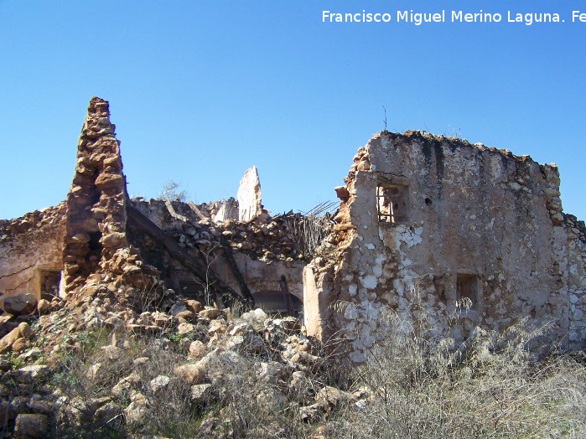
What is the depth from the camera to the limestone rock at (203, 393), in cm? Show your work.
Opposite edges: (190, 392), (212, 392)
Actual size across the line of sight: about 22.8 cm
Size in the image = 212 - 190 = 22 px
Focal length: about 620 px
Depth = focal length * actual size / size in the image = 620 * 22.8 / 22 = 642.5 cm
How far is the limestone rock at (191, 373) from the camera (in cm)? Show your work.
Opposite edges: (175, 368), (203, 381)
Actual size across the line of sight: about 32.9 cm
Size in the image = sqrt((203 - 175)^2 + (381 - 368)^2) = 31 px
Depth = focal length * actual size / size in the image = 620 * 32.9 / 31 = 658.0 cm
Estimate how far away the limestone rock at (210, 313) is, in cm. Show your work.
Opposite edges: (198, 313), (220, 313)
Actual size across the line of sight: about 28.9 cm
Size in the image = 220 - 198 = 22 px
Depth = focal length * actual size / size in the image = 620 * 28.9 / 22 = 814.5 cm
